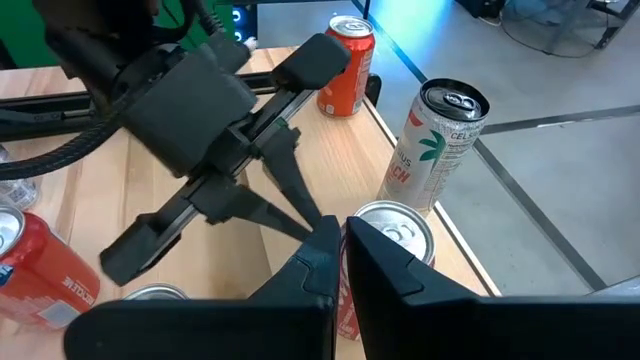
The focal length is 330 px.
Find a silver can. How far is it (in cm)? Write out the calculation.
Location: (450, 108)
Opposite edges: (403, 133), (462, 156)
Apparent size = √((462 − 403)² + (156 − 133)²) = 63 px
Real size ≈ 5.0 cm
Depth = focal length × real size ÷ apparent size = 330 × 5.0 ÷ 63 = 26.2 cm
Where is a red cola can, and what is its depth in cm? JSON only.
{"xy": [398, 221], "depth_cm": 21.3}
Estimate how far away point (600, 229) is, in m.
1.457
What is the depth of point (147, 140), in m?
0.125
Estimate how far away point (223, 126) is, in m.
0.134
